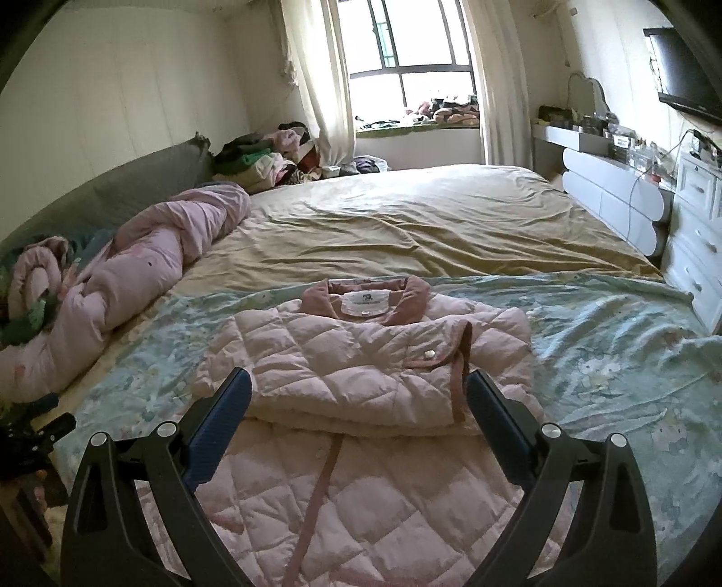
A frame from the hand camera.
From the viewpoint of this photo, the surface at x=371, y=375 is 0.33 m away.
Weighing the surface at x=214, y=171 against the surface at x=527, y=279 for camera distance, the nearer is the surface at x=527, y=279.
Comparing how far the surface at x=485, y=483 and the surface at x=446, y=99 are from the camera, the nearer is the surface at x=485, y=483.
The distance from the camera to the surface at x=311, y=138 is 2.28 m.
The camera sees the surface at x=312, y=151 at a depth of 2.23 m.
